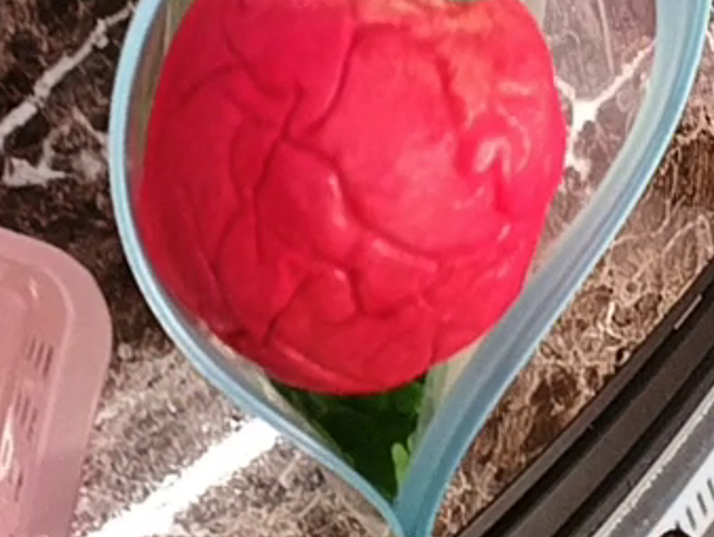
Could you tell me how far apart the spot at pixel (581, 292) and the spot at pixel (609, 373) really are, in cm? 4.3 centimeters
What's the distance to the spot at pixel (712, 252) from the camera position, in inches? 14.6 inches
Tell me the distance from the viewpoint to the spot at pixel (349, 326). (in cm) 9.1 centimeters
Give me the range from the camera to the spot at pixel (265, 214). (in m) 0.085 meters
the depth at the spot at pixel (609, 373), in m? 0.326 meters
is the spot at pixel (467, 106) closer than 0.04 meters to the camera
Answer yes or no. no
